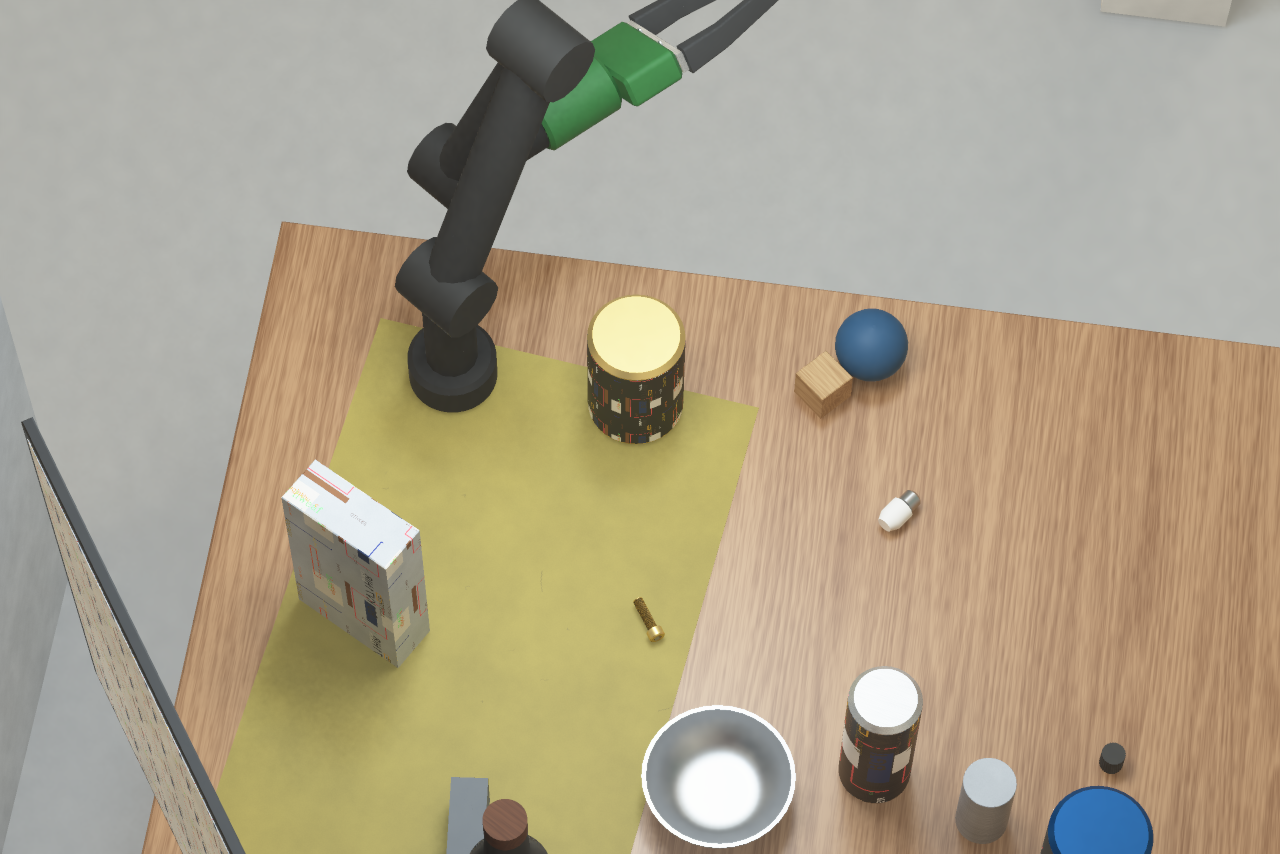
What distance is the can at [880, 734] from the camera at? 2.6 meters
What distance is point [169, 585] from the camera at? 3.6 meters
What distance is the bolt at [648, 621] from the camera at? 2.8 meters
